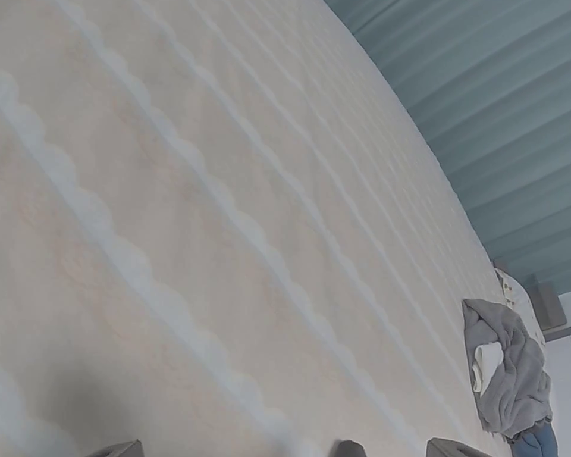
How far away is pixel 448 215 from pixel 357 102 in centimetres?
41.0

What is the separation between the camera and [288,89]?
0.35 metres

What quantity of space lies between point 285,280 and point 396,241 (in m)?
0.23

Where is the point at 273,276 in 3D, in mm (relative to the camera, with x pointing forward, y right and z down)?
(193, -7, 30)

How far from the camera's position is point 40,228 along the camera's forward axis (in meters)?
0.11

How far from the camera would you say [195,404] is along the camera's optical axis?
11.7 centimetres

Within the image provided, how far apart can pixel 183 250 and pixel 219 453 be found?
100mm

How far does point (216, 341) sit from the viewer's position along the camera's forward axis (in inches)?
5.58

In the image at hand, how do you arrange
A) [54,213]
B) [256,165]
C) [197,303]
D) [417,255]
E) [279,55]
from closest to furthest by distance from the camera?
[54,213] < [197,303] < [256,165] < [279,55] < [417,255]

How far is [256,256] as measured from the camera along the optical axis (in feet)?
0.62

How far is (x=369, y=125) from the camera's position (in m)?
0.54

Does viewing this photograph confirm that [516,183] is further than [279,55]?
Yes

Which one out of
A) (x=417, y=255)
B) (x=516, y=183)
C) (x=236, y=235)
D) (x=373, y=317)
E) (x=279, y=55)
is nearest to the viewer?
(x=236, y=235)

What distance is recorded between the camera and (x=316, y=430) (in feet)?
0.52

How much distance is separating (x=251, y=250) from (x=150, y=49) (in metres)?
0.17

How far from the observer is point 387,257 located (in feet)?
1.10

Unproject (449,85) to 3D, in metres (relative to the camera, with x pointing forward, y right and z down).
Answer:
(1.251, 0.710, -0.654)

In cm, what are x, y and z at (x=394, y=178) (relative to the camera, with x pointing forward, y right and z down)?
(50.3, 17.9, -8.7)

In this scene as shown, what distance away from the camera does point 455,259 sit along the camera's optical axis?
24.75 inches

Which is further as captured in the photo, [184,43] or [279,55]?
[279,55]

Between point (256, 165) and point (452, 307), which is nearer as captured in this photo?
point (256, 165)

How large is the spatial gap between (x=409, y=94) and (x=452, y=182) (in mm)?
464

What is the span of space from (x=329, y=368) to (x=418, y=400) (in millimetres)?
143
